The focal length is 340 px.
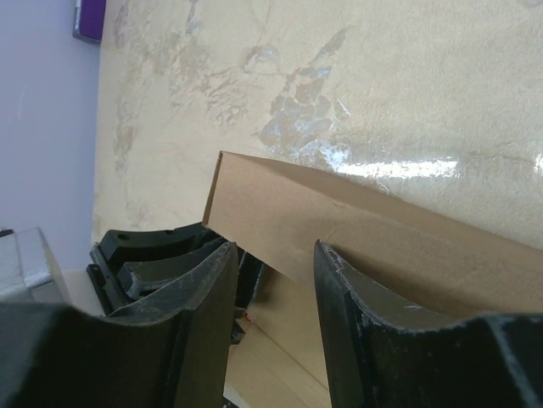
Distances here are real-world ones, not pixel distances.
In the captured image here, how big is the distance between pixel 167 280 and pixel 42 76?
0.638 metres

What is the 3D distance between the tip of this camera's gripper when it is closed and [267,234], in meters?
0.024

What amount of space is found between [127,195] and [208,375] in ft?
1.639

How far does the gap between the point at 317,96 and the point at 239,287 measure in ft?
0.532

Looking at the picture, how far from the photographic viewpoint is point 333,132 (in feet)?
0.847

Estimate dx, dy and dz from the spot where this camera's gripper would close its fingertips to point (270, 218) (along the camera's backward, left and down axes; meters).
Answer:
(-0.020, 0.003, -0.013)

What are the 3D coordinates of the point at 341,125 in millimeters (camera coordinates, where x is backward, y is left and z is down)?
(-253, -48, -64)

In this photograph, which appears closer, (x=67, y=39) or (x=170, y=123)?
(x=170, y=123)

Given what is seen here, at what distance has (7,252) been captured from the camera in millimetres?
144

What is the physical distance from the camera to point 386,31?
229 mm

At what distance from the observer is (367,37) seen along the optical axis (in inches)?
9.41

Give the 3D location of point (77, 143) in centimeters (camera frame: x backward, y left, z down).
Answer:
(-65.6, 39.9, -13.1)

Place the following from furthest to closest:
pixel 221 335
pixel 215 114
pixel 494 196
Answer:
pixel 215 114 → pixel 494 196 → pixel 221 335

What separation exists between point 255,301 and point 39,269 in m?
0.193

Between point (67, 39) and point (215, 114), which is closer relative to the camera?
point (215, 114)

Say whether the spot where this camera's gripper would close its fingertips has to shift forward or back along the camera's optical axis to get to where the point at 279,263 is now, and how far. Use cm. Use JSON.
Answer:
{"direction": "forward", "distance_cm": 1.9}

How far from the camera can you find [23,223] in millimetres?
599

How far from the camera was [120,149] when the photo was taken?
1.831ft

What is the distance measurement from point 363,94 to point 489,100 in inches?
3.25

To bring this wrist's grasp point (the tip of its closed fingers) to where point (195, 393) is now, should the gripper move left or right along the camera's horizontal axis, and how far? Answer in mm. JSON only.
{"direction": "left", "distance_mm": 18}

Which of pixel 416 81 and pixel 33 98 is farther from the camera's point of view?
pixel 33 98

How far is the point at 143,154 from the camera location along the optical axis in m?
0.495

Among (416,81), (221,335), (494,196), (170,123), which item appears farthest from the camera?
(170,123)

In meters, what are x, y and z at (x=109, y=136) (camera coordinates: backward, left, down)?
(-0.600, 0.306, -0.132)

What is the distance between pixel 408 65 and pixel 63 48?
688mm

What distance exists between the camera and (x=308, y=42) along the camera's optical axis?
277 millimetres

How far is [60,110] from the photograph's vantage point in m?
0.636
